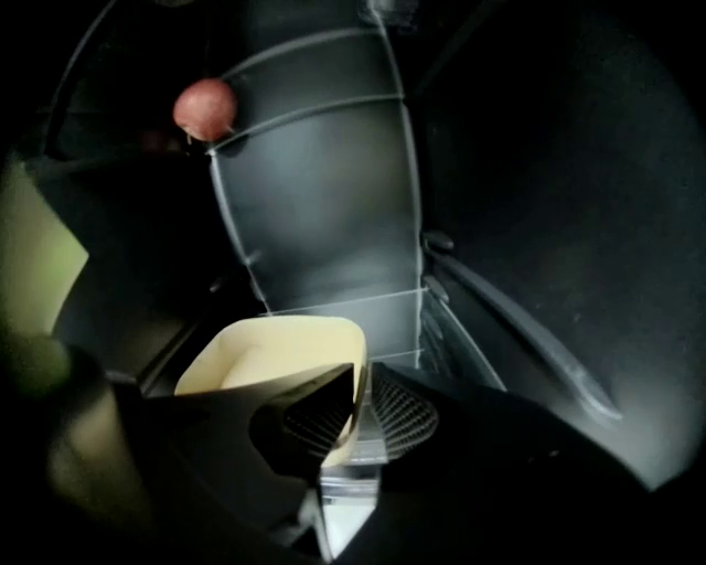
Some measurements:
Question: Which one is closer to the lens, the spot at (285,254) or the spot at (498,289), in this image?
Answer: The spot at (498,289).

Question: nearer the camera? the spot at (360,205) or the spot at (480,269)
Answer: The spot at (480,269).

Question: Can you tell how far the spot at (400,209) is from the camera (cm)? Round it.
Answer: About 21 centimetres.

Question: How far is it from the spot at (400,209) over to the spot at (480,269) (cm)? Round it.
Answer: About 13 centimetres.

